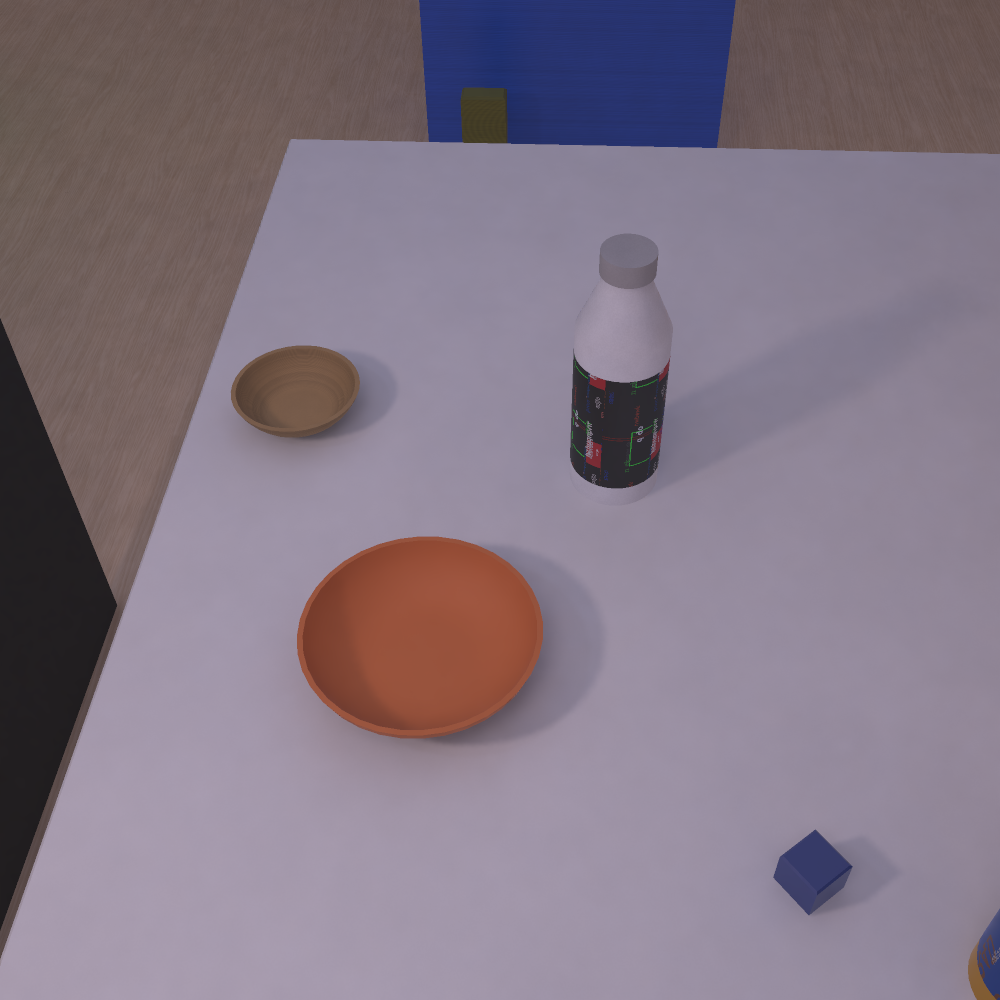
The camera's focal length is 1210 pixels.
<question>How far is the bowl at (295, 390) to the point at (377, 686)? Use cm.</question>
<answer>24.3 centimetres</answer>
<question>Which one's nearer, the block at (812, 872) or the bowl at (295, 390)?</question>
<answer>the block</answer>
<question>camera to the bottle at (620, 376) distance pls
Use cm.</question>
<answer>64.7 centimetres</answer>
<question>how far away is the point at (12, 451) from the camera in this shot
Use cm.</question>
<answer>123.2 centimetres</answer>
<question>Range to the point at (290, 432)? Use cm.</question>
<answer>73.9 centimetres</answer>
